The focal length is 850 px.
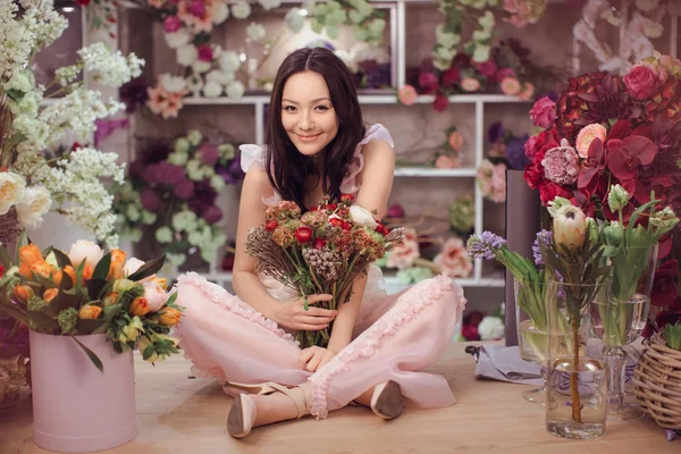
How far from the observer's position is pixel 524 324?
2.05 meters

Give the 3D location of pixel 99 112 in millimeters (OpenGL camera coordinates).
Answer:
(-713, 337, -2516)

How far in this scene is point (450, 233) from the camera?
402cm

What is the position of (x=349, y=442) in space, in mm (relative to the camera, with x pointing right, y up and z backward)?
(19, -475, -1880)

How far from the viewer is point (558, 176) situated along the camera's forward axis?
1981 millimetres

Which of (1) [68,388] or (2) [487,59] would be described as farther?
(2) [487,59]

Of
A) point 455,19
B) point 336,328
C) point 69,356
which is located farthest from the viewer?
point 455,19

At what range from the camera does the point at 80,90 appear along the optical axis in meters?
2.51

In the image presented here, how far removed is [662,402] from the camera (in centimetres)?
182

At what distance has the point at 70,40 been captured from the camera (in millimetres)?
3578

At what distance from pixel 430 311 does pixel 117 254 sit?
2.57 ft

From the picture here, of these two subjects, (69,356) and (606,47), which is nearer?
(69,356)

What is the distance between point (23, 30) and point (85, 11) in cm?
161

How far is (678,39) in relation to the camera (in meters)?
3.63

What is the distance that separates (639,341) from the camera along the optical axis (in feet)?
8.91

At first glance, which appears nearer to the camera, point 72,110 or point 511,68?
point 72,110

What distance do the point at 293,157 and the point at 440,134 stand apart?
6.06ft

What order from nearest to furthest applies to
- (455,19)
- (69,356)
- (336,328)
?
(69,356)
(336,328)
(455,19)

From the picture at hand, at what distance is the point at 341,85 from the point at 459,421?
2.99ft

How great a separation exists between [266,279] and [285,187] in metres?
0.27

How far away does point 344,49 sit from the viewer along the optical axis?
13.2 ft

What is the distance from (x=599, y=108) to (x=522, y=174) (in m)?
0.47

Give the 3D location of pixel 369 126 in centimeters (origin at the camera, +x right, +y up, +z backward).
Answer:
(9, 30, -256)
